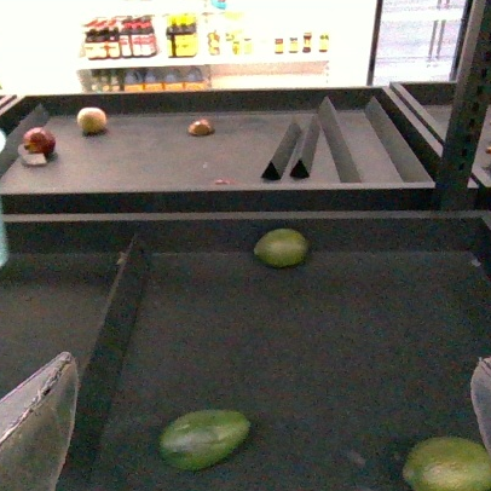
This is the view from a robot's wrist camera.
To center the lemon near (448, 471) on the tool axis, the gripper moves 20 cm right and 33 cm down.
